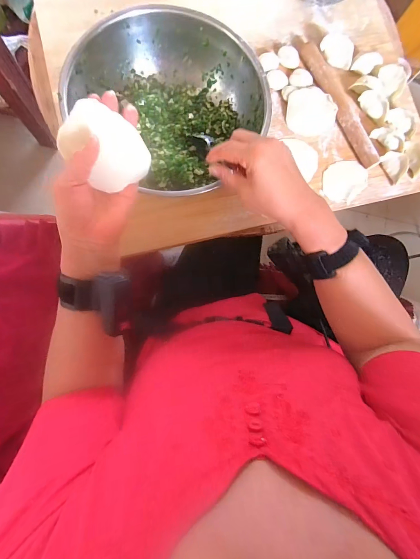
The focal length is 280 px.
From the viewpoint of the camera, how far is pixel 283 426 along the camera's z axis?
238 mm

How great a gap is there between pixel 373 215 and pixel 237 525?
123.4 centimetres

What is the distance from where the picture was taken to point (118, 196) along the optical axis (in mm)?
308

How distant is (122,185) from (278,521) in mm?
317

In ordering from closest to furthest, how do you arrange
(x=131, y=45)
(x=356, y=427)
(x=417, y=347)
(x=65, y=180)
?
(x=356, y=427) → (x=65, y=180) → (x=417, y=347) → (x=131, y=45)

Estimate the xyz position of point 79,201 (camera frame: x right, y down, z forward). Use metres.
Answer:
(-0.131, -0.079, 0.284)

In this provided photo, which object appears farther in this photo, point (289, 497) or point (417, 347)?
point (417, 347)

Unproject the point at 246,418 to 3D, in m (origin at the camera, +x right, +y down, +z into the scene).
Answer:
(0.032, 0.120, 0.245)

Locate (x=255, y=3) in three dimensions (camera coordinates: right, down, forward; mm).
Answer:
(87, -533, 547)

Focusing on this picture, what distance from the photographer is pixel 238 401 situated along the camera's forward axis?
0.860ft

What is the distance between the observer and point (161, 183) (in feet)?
1.305

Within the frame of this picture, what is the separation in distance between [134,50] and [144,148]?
266 millimetres

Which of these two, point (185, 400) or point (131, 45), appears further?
point (131, 45)

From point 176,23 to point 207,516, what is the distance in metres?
0.582

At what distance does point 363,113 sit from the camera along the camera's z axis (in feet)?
1.710

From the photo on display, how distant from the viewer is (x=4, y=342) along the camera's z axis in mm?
530

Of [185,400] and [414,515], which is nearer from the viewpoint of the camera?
[414,515]

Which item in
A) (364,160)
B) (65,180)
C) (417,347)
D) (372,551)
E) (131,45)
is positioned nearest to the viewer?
(372,551)

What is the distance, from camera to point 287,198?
30.0cm

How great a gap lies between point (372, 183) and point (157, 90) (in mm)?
404

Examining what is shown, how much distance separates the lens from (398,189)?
0.507 meters

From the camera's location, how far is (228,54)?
42.7 centimetres

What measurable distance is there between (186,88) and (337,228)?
1.172 ft
